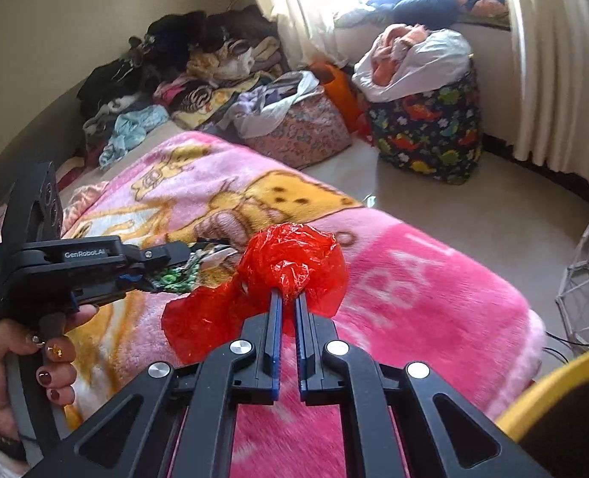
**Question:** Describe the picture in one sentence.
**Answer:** Black gripper jaws hold a crumpled red plastic bag over a pink and yellow blanket, with another hand-held gripper on the left and piles of clothes and bags behind.

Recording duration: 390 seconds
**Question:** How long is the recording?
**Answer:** 390 seconds

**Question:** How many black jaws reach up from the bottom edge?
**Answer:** Two jaws

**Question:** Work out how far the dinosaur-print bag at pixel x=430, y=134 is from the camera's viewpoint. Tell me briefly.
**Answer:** Close to 0.817m.

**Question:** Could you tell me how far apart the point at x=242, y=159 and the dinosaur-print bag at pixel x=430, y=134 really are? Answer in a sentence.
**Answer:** I'd say 0.752m.

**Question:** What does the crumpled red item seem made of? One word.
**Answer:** Plastic

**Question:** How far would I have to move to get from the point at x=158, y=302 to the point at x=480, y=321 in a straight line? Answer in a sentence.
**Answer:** The distance is about 0.302m.

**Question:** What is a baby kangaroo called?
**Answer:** A joey

